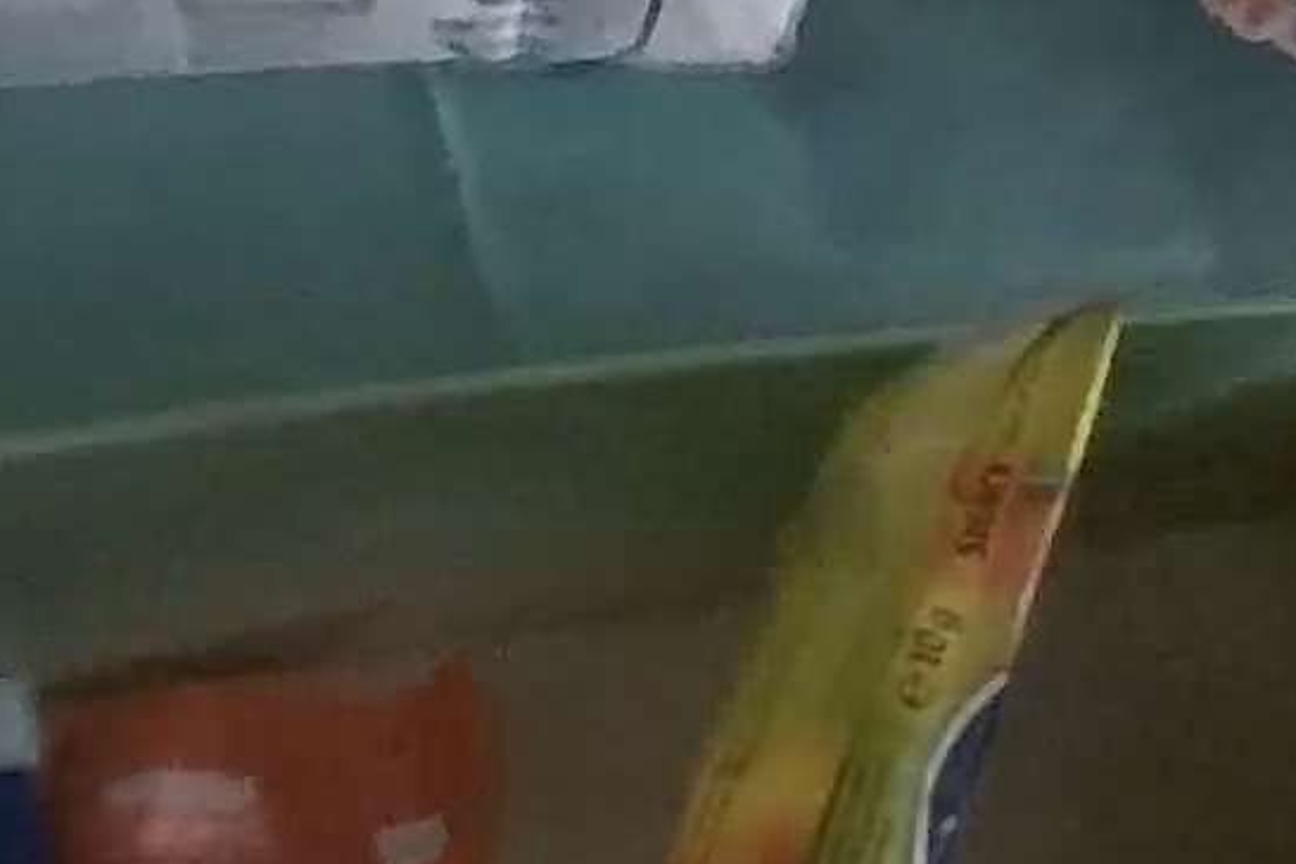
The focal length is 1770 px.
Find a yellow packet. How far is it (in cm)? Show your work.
Location: (839, 767)
Edges: (695, 795), (945, 860)
Apparent size = sqrt((945 - 695)^2 + (860 - 795)^2) = 258 px
Actual size: about 2.1 cm
Distance from the camera = focal length * actual size / apparent size = 1770 * 2.1 / 258 = 14.4 cm
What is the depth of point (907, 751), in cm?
14.0
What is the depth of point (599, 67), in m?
0.30
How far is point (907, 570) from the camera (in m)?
0.15
